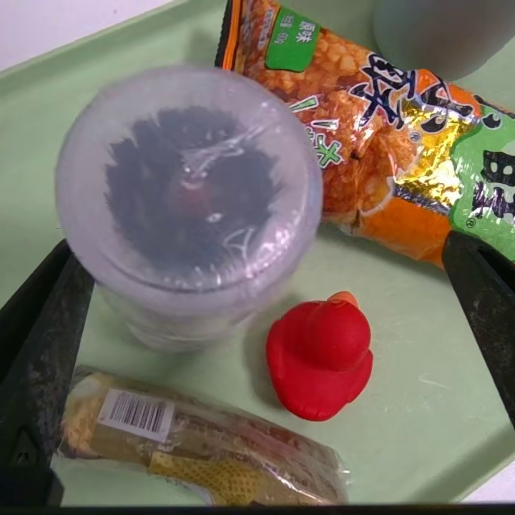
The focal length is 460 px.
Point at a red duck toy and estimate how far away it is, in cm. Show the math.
Position in the image: (319, 355)
Edge pixels: (306, 301), (337, 412)
Apparent span = √((337 - 306)² + (412 - 301)²) = 115 px
Actual span ≈ 4.7 cm
Depth = focal length × actual span / apparent span = 460 × 4.7 / 115 = 18.8 cm
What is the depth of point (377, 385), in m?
0.213
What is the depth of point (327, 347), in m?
0.176
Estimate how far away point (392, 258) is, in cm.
22.8
